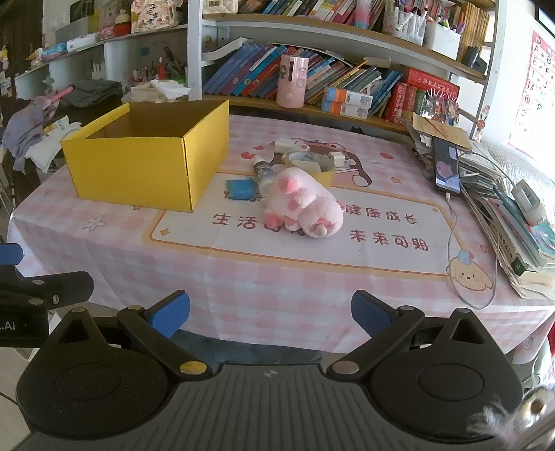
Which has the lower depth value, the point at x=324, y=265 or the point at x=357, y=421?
The point at x=357, y=421
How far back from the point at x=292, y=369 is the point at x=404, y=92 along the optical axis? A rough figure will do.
64 cm
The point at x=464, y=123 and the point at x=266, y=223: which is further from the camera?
The point at x=464, y=123
